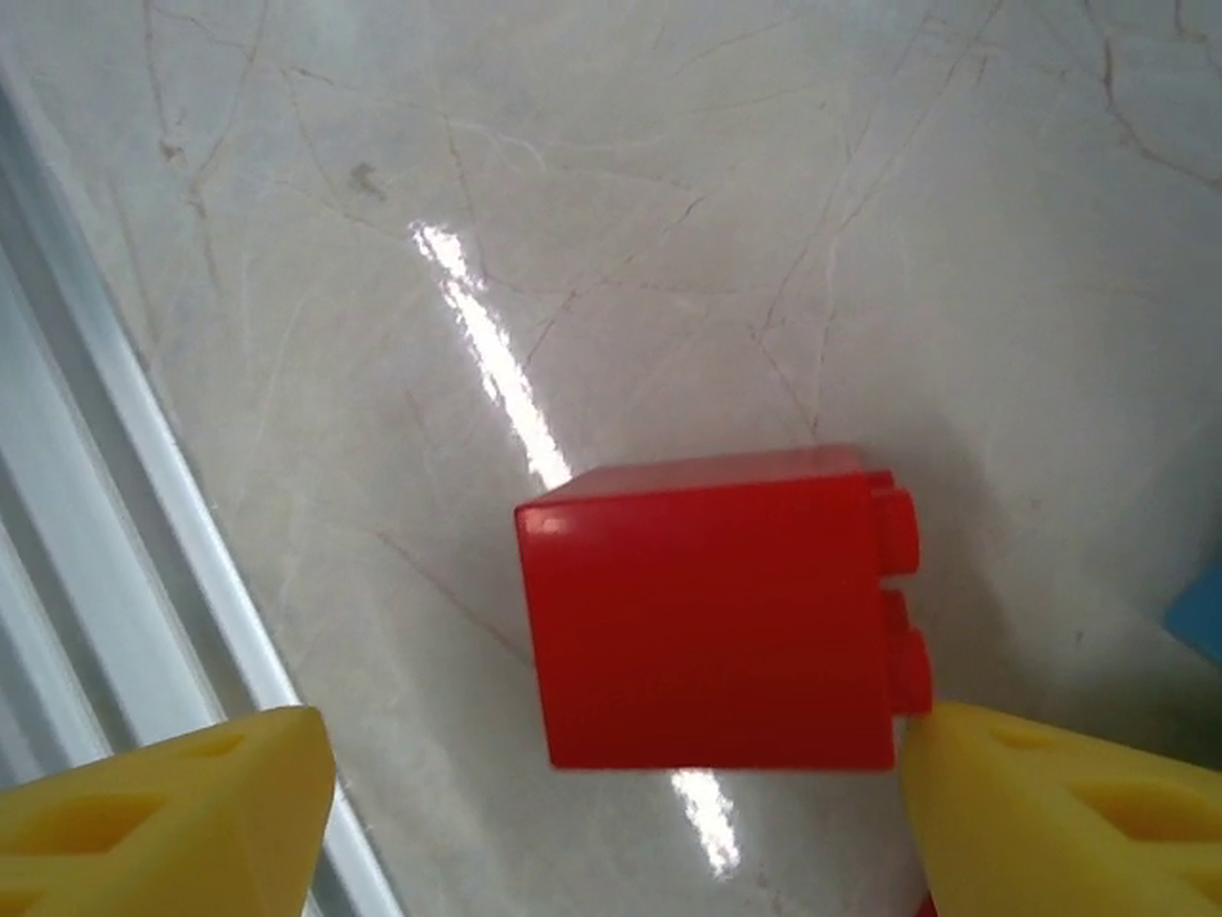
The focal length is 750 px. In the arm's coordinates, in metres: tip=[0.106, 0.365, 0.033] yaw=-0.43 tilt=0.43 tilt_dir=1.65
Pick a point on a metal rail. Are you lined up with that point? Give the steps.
Metal rail: at (58, 478)
Where the gripper would land: (613, 744)
Gap right in the image ≈ -0.113 m
Gap up in the image ≈ 0.028 m
Image right, in the arm's axes = (cos(yaw), sin(yaw)) = (cos(-0.43), sin(-0.43)) = (0.909, -0.417)
Image up, in the arm's axes = (-sin(yaw), cos(yaw)) = (0.417, 0.909)
Move = gap right · image right + gap up · image up = -0.113 · (0.909, -0.417) + 0.028 · (0.417, 0.909) = (-0.091, 0.073) m
Goal = tip + move = (0.106, 0.365) + (-0.091, 0.073) = (0.015, 0.438) m
Length of the move = √((-0.091)² + 0.073²) = 0.117 m
Lined up (within 0.02 m)? 0.117 ≥ 0.02, so no
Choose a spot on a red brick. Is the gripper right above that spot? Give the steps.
Red brick: at (716, 612)
Where the gripper would land: (613, 744)
Gap right in the image ≈ 0.013 m
Gap up in the image ≈ 0.019 m
Image right, in the arm's axes = (cos(yaw), sin(yaw)) = (cos(-0.43), sin(-0.43)) = (0.909, -0.417)
Image up, in the arm's axes = (-sin(yaw), cos(yaw)) = (0.417, 0.909)
Move = gap right · image right + gap up · image up = 0.013 · (0.909, -0.417) + 0.019 · (0.417, 0.909) = (0.020, 0.012) m
Goal = tip + move = (0.106, 0.365) + (0.020, 0.012) = (0.126, 0.377) m
Length of the move = √(0.020² + 0.012²) = 0.023 m
Lined up (within 0.02 m)? 0.023 ≥ 0.02, so no
